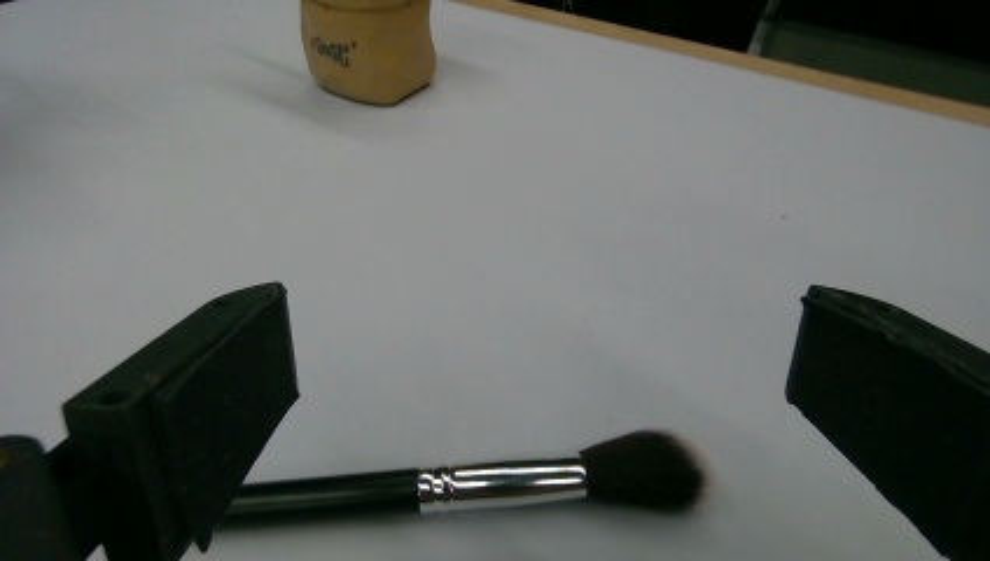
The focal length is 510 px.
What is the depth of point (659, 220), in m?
0.240
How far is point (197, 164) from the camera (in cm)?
27.0
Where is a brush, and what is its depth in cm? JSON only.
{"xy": [638, 471], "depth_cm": 13.8}
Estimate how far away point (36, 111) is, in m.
0.309
